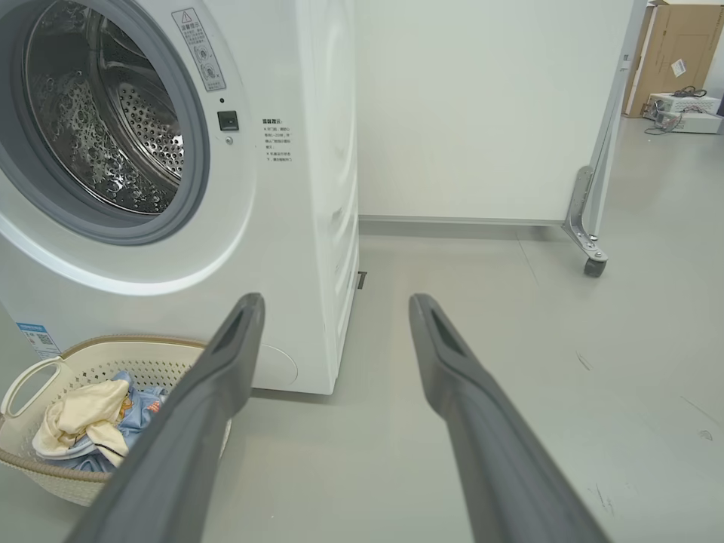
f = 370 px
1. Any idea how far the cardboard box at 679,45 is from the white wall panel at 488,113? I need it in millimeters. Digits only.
2366
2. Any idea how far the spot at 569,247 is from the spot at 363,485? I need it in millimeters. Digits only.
908
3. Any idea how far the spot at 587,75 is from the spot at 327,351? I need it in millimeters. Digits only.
855
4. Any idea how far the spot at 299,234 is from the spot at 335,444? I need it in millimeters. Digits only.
330
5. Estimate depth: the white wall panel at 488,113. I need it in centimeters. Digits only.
95
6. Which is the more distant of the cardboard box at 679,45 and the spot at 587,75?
cardboard box at 679,45
